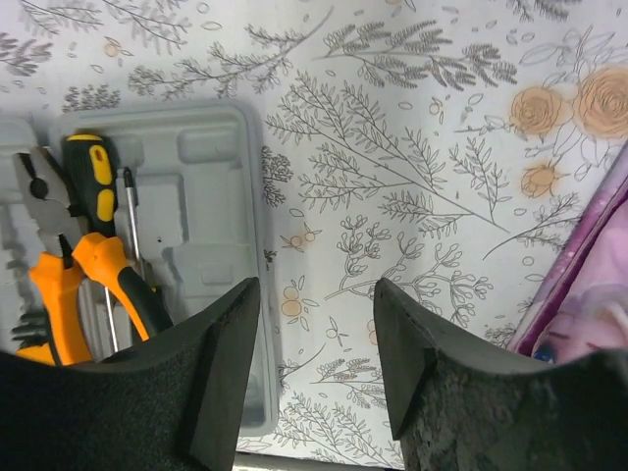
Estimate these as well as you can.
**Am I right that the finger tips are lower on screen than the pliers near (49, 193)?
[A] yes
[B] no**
A

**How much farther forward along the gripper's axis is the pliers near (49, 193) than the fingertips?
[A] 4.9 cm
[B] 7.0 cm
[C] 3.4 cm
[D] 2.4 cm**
B

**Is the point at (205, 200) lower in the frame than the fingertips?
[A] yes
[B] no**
B

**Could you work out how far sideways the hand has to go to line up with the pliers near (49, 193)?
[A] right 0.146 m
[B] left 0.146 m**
B

